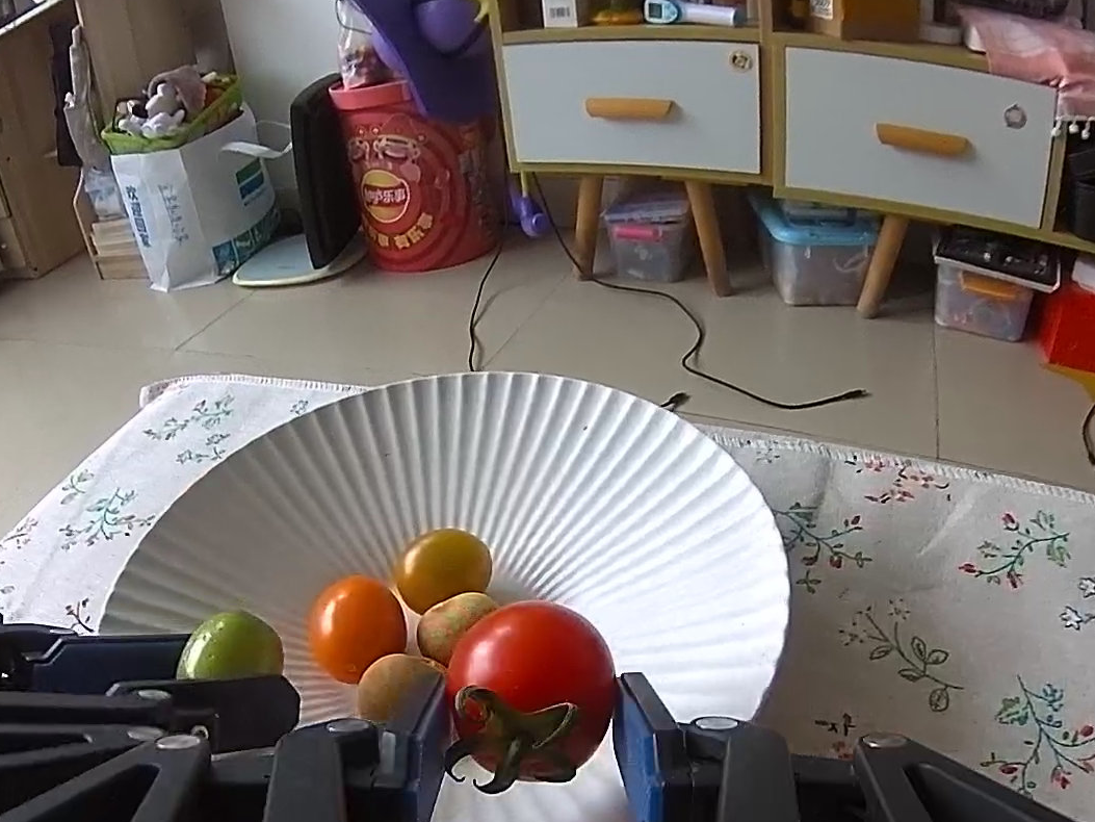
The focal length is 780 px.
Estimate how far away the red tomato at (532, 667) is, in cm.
13.6
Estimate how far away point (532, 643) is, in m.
0.129
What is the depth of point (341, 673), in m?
0.220
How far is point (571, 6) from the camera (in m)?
0.877
